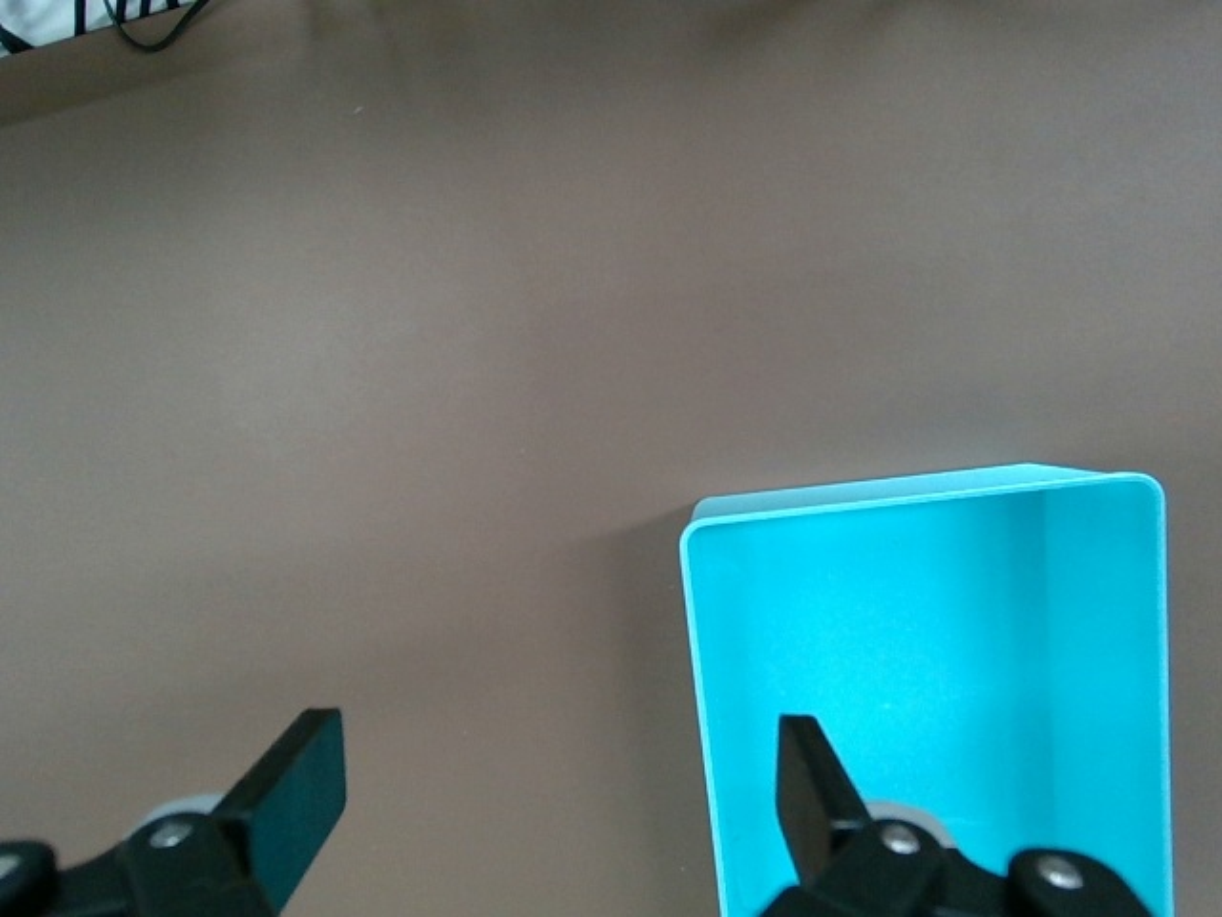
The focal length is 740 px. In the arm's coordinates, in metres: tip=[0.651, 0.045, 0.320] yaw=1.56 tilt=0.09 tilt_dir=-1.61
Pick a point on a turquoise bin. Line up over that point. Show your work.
Turquoise bin: at (965, 621)
Where the gripper would land: (638, 497)
Gap right in the picture ≈ 0.207 m
Gap up in the picture ≈ -0.080 m
Picture right, in the arm's axes = (cos(yaw), sin(yaw)) = (cos(1.56), sin(1.56)) = (0.011, 1.000)
Picture up, in the arm's axes = (-sin(yaw), cos(yaw)) = (-1.000, 0.011)
Move = gap right × picture right + gap up × picture up = 0.207 × (0.011, 1.000) + (-0.080) × (-1.000, 0.011) = (0.082, 0.206) m
Goal = tip + move = (0.651, 0.045) + (0.082, 0.206) = (0.733, 0.251) m
Distance to move = √(0.082² + 0.206²) = 0.222 m
Lined up already (within 0.02 m)? 0.222 ≥ 0.02, so no
